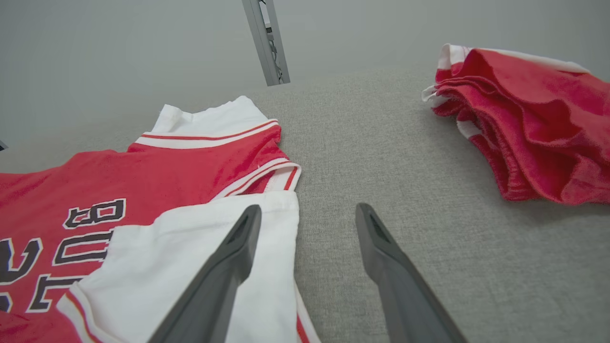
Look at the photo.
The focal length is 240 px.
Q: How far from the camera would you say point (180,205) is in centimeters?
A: 18.6 centimetres.
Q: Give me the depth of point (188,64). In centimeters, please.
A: 61.4 centimetres.
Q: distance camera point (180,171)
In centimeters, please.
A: 21.3 centimetres.
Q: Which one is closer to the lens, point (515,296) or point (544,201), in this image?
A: Point (515,296).
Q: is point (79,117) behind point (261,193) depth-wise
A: Yes.
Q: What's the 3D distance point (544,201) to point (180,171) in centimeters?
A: 27.3 centimetres.
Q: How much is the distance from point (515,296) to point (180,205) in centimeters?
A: 21.9 centimetres.
